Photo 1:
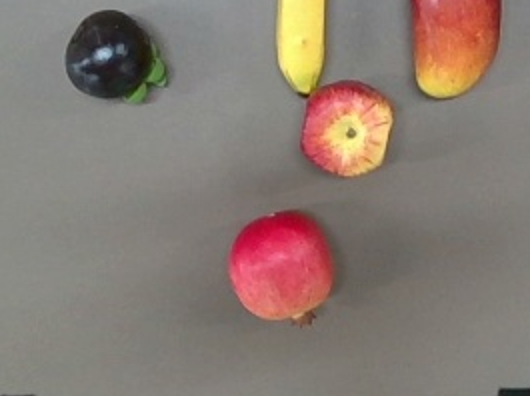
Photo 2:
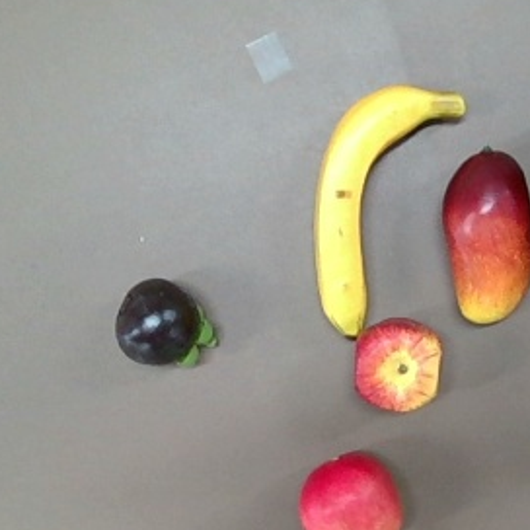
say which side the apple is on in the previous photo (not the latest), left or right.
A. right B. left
A.
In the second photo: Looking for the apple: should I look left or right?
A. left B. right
B.
